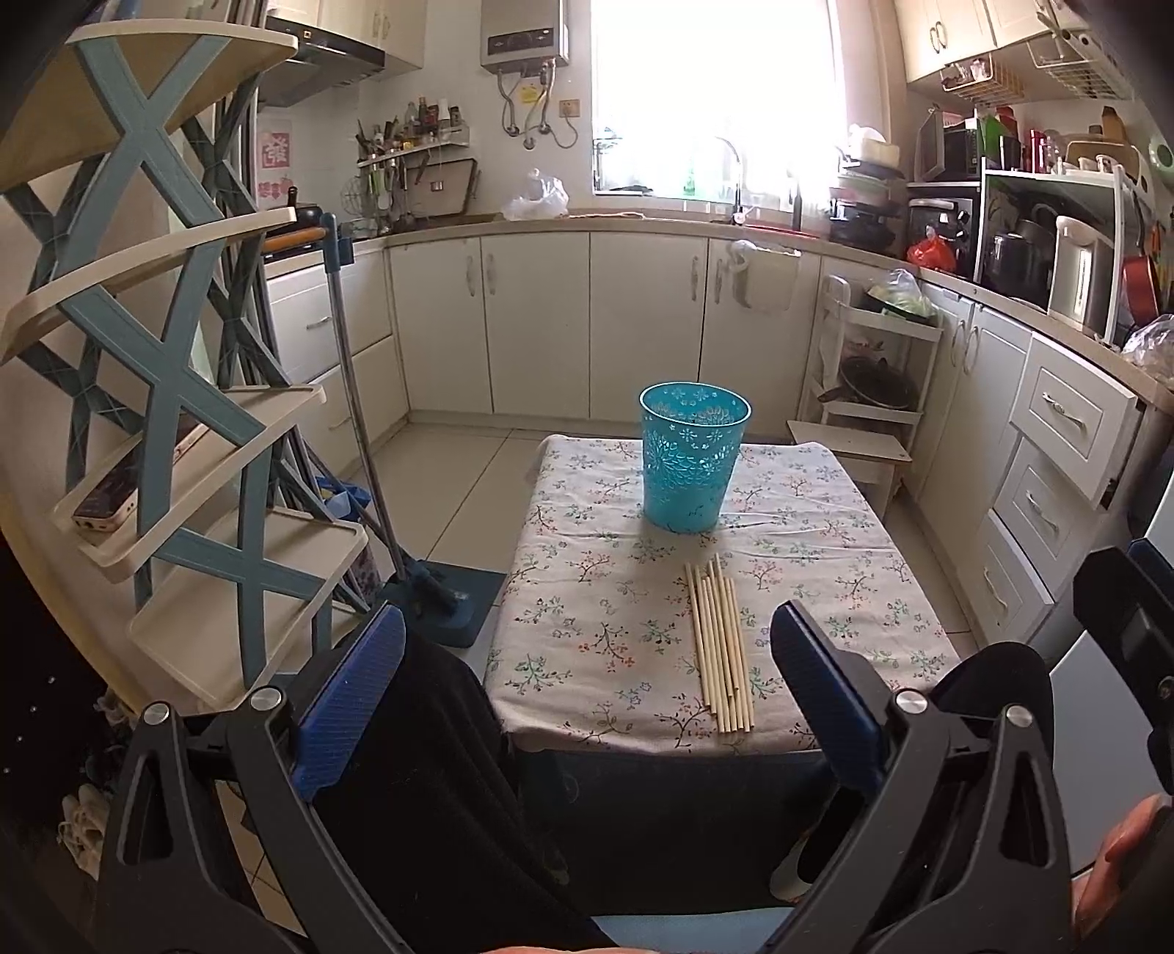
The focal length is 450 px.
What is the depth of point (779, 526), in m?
0.572
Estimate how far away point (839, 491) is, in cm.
63.1
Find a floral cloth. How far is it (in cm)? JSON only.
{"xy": [593, 660], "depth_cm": 40.1}
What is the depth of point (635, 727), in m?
0.340
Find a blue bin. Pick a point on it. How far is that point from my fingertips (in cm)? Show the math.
Where the fingertips would meet: at (583, 595), depth ≈ 13.1 cm
Blue bin: at (695, 425), depth ≈ 47.3 cm
Ahead = object depth − fingertip depth = 47.3 − 13.1 = 34.2 cm
Right of the fingertips ≈ 11.9 cm
Down from the fingertips ≈ -9.0 cm
Distance = √(ahead² + right² + down²) = √(34.2² + 11.9² + (-9.0)²) = 37.3 cm
